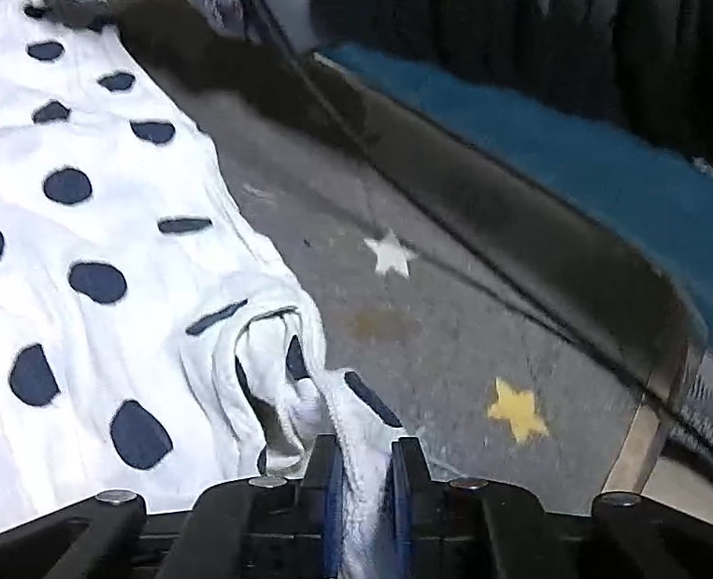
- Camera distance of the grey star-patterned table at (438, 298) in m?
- 0.279 m
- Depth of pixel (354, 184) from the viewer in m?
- 0.320 m
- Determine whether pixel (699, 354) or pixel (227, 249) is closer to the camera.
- pixel (227, 249)
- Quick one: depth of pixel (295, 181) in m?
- 0.311 m
